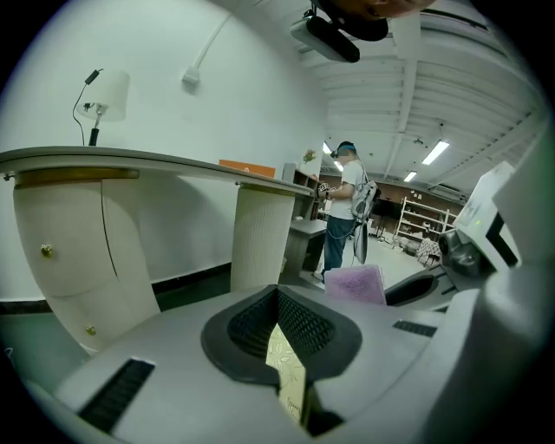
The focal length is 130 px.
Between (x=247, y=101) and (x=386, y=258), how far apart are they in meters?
3.829

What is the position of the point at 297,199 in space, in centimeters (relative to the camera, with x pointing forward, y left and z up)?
(164.2, -27.2, 27.9)

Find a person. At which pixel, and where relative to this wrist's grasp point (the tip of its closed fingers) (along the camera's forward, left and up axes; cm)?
(347, 208), offset (107.4, -69.2, 18.2)

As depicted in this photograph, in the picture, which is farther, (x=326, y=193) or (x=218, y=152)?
(x=326, y=193)

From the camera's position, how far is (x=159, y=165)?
0.613 feet

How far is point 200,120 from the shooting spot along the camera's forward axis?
0.598 m

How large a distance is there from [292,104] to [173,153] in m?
1.285

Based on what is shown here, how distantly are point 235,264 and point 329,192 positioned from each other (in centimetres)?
110.4

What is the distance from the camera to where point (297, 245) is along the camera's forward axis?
1282 millimetres

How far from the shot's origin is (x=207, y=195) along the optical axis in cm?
77.2

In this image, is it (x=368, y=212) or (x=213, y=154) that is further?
(x=368, y=212)

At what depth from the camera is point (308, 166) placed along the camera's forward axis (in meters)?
1.662

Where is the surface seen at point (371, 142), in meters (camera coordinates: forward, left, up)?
(2.602, -2.445, 2.020)

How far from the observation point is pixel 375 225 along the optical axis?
4526 mm

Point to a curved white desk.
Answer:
[130,159]

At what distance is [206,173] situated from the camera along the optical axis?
0.275m

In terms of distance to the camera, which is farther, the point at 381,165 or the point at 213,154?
the point at 381,165

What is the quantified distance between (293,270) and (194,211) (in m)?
1.062

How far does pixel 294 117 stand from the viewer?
1.204 meters
